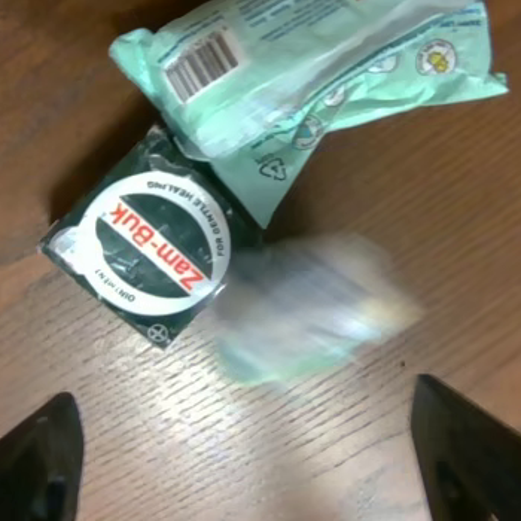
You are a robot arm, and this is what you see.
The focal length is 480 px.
the small barcode z-depth: 15.4 centimetres.
wrist-cam gripper alignment to the small barcode: 0.9 centimetres left; 6.2 centimetres up.
